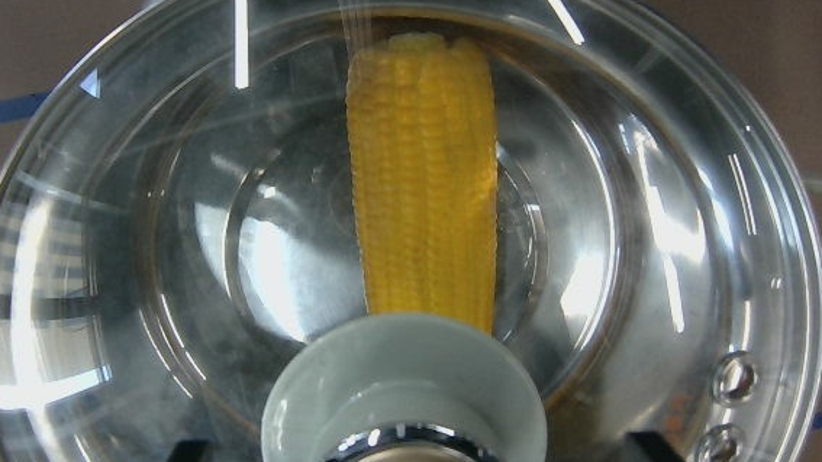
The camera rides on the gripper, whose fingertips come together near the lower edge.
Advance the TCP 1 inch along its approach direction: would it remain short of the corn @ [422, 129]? Yes.
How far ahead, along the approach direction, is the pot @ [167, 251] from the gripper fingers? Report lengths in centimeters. About 9.6 centimeters.
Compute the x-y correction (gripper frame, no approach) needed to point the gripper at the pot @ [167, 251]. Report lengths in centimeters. 8.6 centimeters left / 3.1 centimeters up.
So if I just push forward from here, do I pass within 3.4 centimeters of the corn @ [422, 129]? No.
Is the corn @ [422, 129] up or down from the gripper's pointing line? Up.
